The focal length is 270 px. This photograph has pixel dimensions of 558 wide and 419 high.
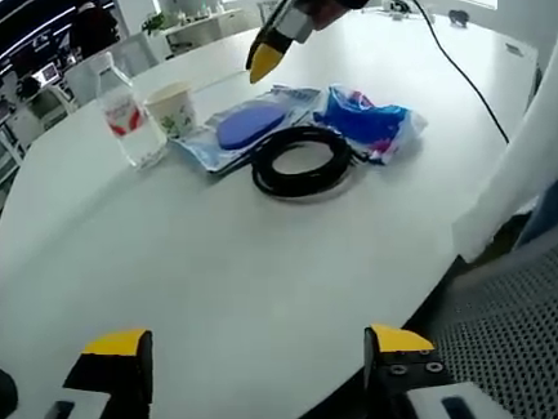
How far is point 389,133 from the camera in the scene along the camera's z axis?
0.29 metres

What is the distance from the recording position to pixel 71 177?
15.98 inches

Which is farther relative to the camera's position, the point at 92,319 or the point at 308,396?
the point at 92,319

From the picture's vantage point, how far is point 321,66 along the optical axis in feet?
1.74

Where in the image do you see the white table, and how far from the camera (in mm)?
(211, 280), 215 mm

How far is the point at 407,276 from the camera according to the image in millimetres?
189

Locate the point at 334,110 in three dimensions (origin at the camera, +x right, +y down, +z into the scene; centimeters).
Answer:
(7.5, -13.1, 33.7)

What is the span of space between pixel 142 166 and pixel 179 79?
44.7 centimetres

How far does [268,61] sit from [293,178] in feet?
0.43

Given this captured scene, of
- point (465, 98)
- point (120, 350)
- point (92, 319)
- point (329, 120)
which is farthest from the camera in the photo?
point (465, 98)

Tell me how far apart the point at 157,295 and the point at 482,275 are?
0.28 m

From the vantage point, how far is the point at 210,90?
1.742 feet

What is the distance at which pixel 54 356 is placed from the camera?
169 millimetres

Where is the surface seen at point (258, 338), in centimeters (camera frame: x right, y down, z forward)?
(-1.3, 9.1, 17.6)

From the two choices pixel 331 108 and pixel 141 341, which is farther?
pixel 331 108

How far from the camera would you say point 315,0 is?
224 mm

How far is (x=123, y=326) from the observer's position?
19.2 centimetres

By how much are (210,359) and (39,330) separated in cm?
21.9
